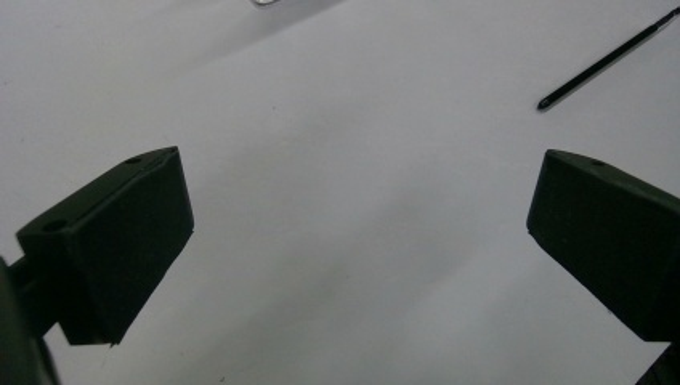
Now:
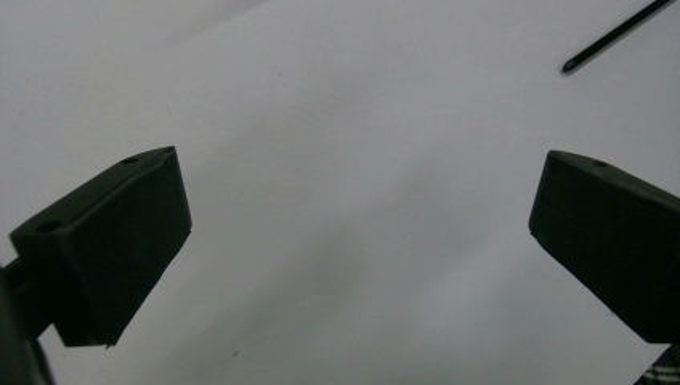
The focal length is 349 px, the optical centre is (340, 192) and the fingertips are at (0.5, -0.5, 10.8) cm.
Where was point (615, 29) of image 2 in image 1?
[586, 70]
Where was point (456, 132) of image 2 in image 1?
[439, 163]
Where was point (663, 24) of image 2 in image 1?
[629, 67]
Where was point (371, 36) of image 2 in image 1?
[360, 74]
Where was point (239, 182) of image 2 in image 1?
[232, 208]
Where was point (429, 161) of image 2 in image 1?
[414, 189]
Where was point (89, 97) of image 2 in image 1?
[89, 125]
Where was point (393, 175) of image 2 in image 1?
[380, 203]
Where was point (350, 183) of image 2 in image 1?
[339, 210]
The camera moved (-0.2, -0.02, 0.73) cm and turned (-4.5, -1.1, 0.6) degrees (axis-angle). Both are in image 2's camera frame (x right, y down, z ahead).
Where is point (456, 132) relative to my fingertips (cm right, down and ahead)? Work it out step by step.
Same point in image 1: (439, 163)
Lens distortion: small
Corrected for the turn = (439, 163) rotated by (4.5, 1.1, -0.6) degrees = (447, 134)
Parallax in x = 447 - 456 = -9 px, too small to triangulate
Depth ≈ 17.5 cm
Right of the camera = (x - centre x) · depth / focal length = (456 - 340) · 17.5 / 349 = 5.8 cm
Down from the camera = (y - centre y) · depth / focal length = (132 - 192) · 17.5 / 349 = -3.0 cm
Offset = (right, down, depth) - fingertips = (5.8, -3.0, 17.5) - (0.5, -0.5, 10.8) = (5.3, -2.5, 6.7) cm
Would closing now pinch that exact spot? no
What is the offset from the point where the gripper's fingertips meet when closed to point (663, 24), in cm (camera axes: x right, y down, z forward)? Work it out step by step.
Same point in image 1: (629, 67)
Lens distortion: small, but the point shifts too little to triangulate reliably
Depth ≈ 20.0 cm
Right of the camera = (x - centre x) · depth / focal length = (663 - 340) · 20.0 / 349 = 18.5 cm
Down from the camera = (y - centre y) · depth / focal length = (24 - 192) · 20.0 / 349 = -9.6 cm
Offset = (right, down, depth) - fingertips = (18.5, -9.6, 20.0) - (0.5, -0.5, 10.8) = (18.0, -9.1, 9.2) cm
Would closing now pinch that exact spot? no
